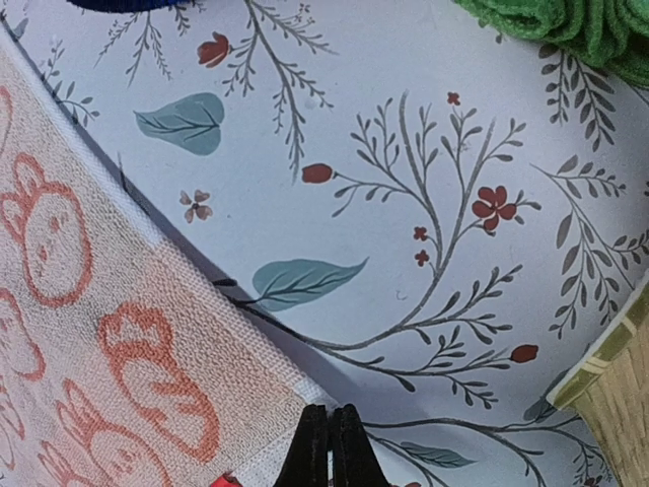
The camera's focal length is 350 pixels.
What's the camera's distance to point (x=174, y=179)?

9.9 cm

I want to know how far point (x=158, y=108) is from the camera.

9.7 cm

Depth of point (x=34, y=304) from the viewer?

10.9 cm

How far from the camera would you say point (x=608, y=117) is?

8.2 cm

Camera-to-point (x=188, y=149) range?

9.7 cm

